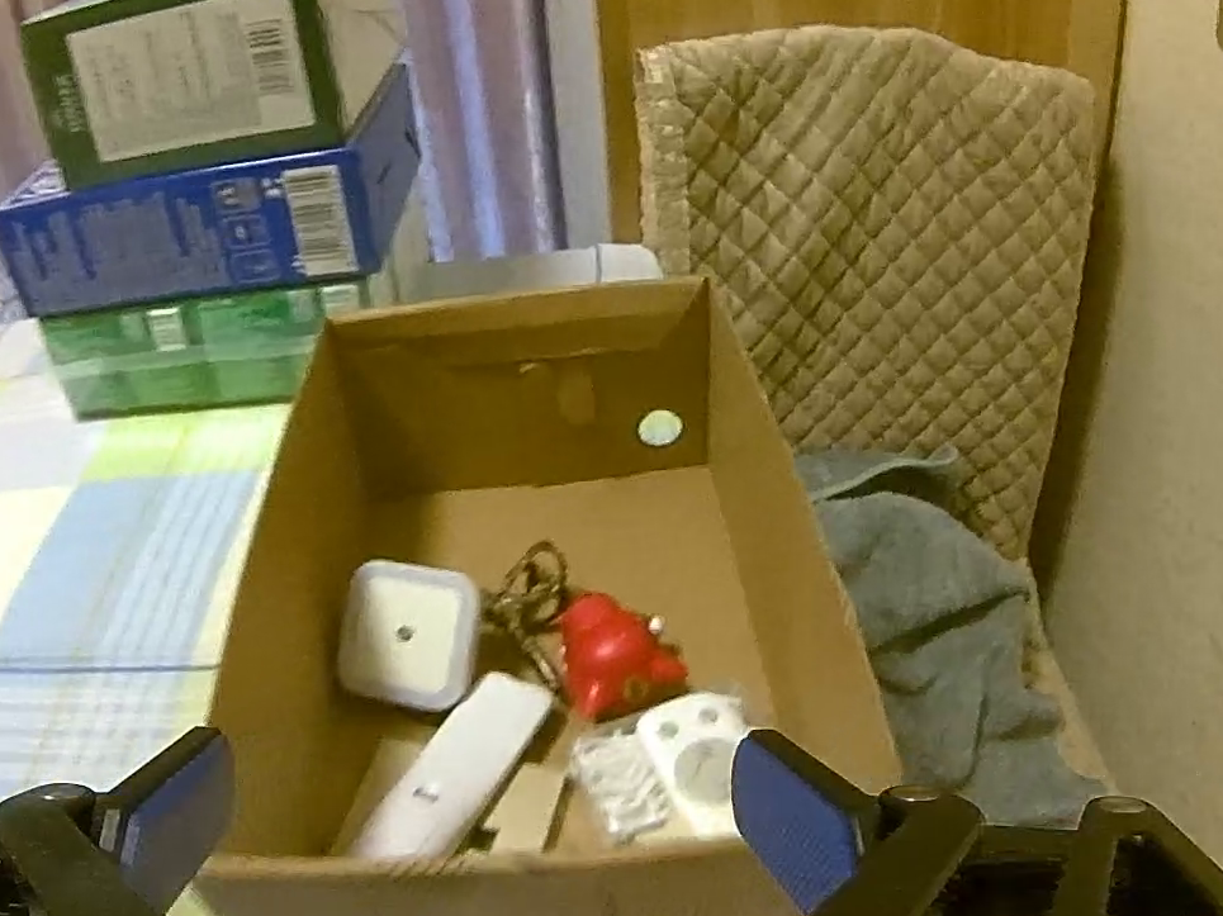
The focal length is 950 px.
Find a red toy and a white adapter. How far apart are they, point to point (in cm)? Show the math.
Red toy: pixel (615, 655), depth ≈ 41.4 cm
White adapter: pixel (685, 744), depth ≈ 36.3 cm
Difference across the image ≈ 3.6 cm
Depth difference = 41.4 − 36.3 = 5.1 cm
Straight-line distance = √(difference across the image² + depth difference²) = √(3.6² + 5.1²) = 6.2 cm
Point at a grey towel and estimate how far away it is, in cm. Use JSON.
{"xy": [944, 604], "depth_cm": 72.1}
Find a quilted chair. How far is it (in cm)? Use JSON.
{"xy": [868, 212], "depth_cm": 71.8}
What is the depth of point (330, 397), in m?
0.504
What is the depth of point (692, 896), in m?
0.252
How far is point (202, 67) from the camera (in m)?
0.521
